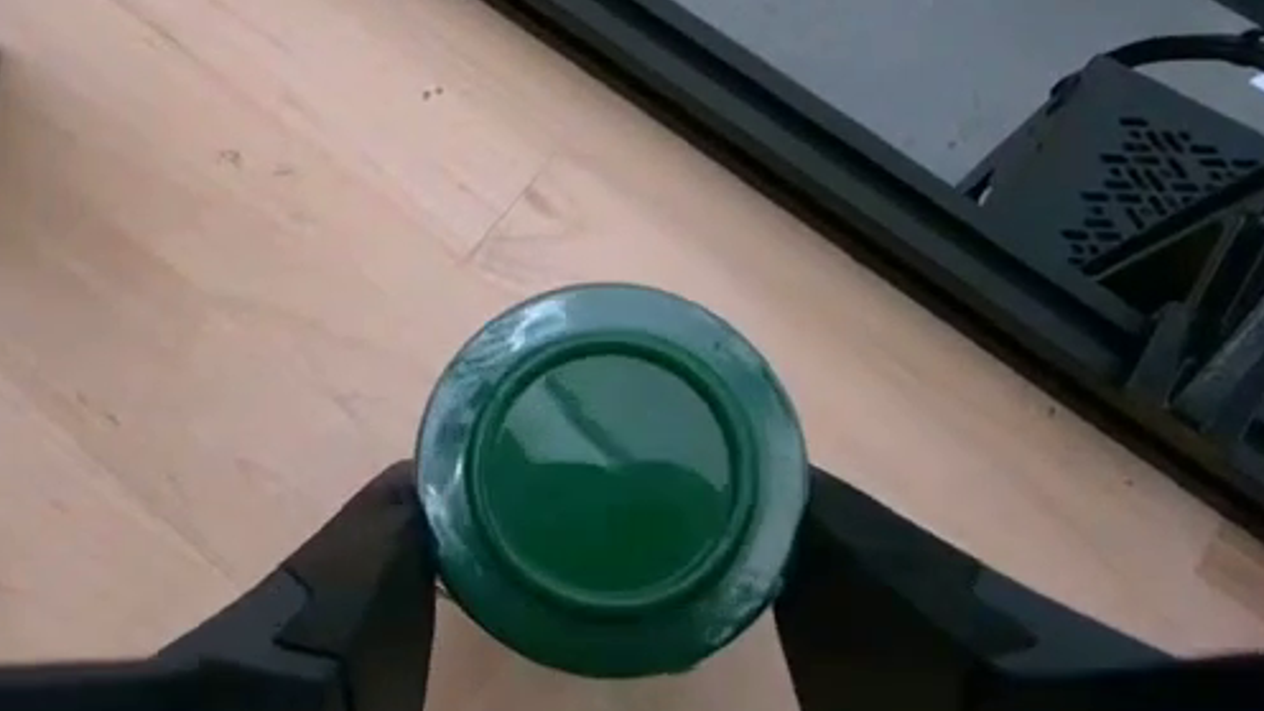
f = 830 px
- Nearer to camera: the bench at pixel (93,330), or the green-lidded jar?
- The green-lidded jar.
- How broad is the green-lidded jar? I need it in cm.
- 4.3 cm.
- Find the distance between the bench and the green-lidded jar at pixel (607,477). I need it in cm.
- 16.8 cm.
